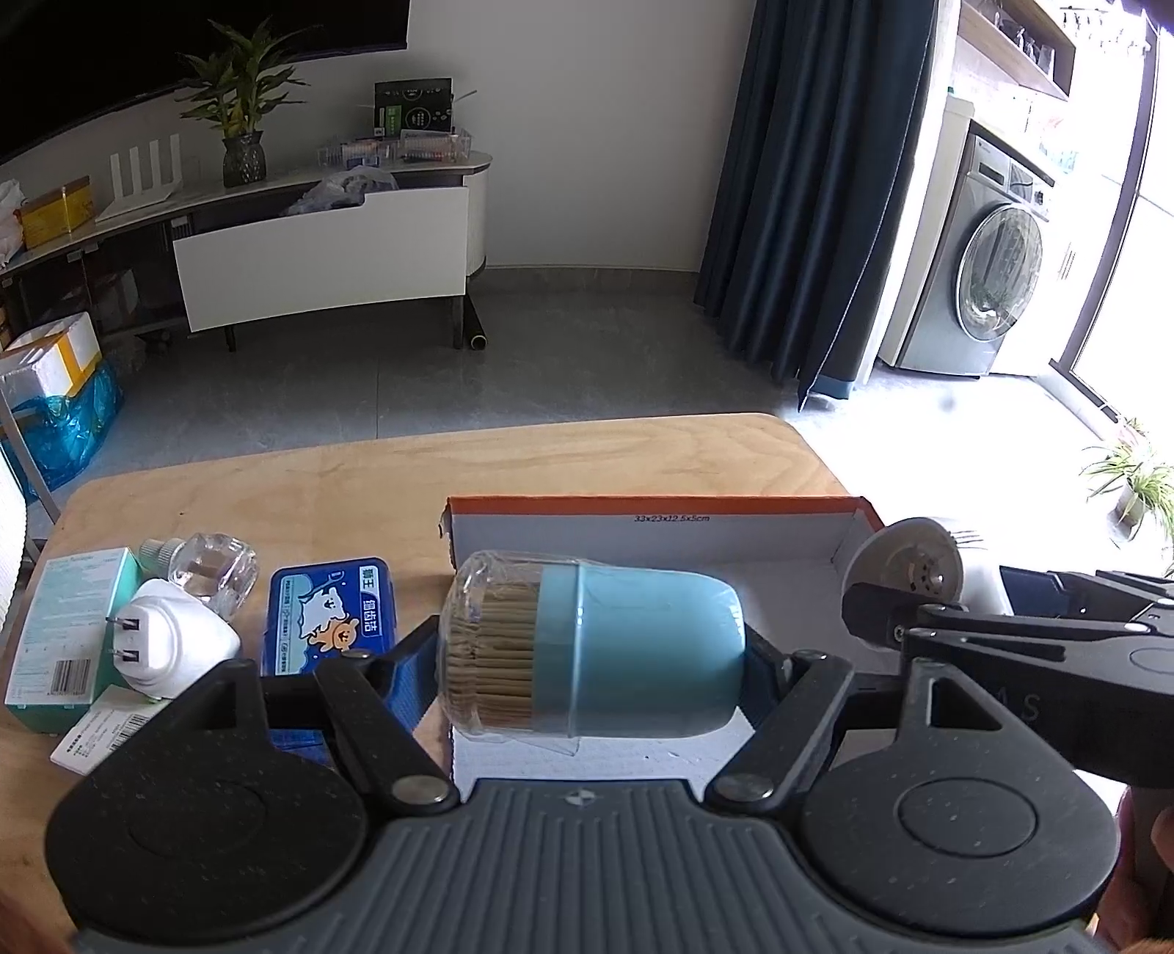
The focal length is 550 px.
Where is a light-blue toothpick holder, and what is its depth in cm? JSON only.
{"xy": [639, 650], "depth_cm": 11.1}
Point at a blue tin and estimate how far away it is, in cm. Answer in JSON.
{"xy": [331, 617], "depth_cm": 21.1}
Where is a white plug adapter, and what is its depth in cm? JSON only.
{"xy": [173, 646], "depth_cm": 16.4}
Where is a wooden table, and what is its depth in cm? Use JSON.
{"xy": [294, 492], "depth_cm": 30.8}
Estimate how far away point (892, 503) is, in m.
1.025
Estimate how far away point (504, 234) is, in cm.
138.1
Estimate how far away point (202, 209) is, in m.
0.802
